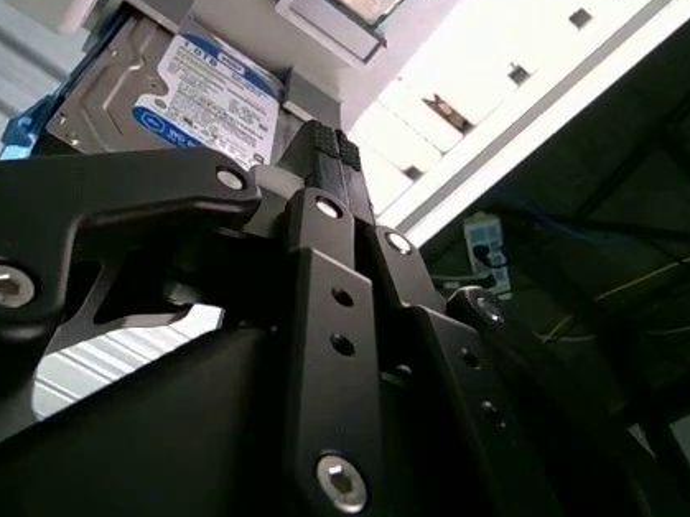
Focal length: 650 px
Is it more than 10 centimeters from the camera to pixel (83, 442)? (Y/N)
N
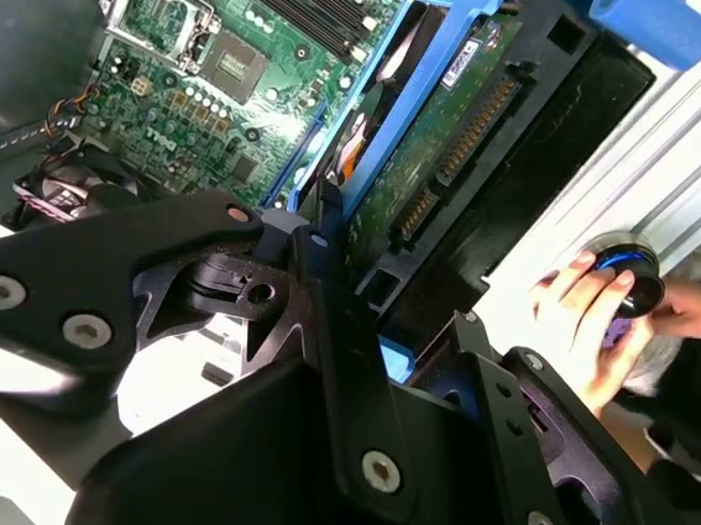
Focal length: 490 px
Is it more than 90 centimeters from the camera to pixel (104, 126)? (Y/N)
N
